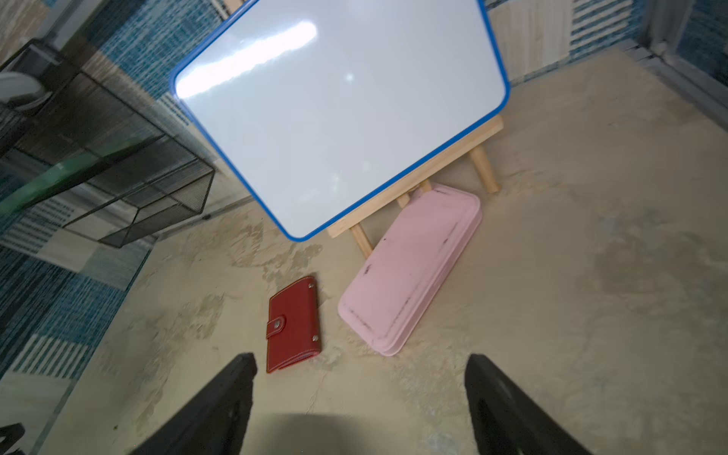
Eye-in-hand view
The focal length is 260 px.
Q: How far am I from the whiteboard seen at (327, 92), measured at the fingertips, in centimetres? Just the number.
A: 24.9
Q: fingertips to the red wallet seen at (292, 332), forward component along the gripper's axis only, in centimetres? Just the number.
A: 18.4
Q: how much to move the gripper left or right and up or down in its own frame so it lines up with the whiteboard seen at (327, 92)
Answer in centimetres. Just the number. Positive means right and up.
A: (-3.6, 8.4)
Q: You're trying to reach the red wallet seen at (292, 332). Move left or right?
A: left
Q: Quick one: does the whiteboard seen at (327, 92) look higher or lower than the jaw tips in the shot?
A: Higher
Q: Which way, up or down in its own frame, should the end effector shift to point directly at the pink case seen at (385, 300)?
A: down
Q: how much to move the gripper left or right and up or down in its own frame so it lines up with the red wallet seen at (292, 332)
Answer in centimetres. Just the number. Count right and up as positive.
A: (-9.3, -18.6)
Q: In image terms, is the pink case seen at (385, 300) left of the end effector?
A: No
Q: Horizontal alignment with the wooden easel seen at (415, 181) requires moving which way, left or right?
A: right
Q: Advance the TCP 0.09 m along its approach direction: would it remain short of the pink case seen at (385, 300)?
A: Yes
